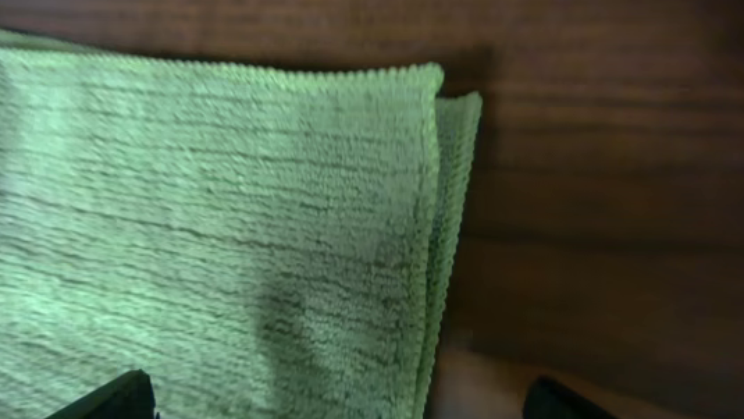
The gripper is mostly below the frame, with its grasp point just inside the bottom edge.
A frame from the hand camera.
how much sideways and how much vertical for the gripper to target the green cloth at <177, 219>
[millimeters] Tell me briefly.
Approximately 48 mm to the left and 21 mm up.
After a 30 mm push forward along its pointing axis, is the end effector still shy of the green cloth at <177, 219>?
yes
